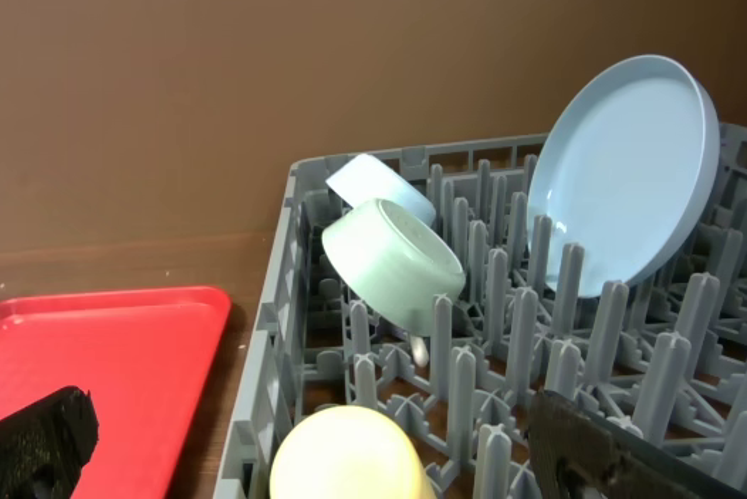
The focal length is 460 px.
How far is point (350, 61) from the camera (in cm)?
53.4
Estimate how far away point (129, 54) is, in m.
0.546
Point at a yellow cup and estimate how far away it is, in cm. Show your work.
Position in the image: (345, 457)
Edge pixels: (277, 452), (415, 452)
Apparent size = 415 - 277 = 138 px
Physical size ~ 5.4 cm
Depth = focal length * physical size / apparent size = 460 * 5.4 / 138 = 18.0 cm
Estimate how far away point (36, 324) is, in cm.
48.6
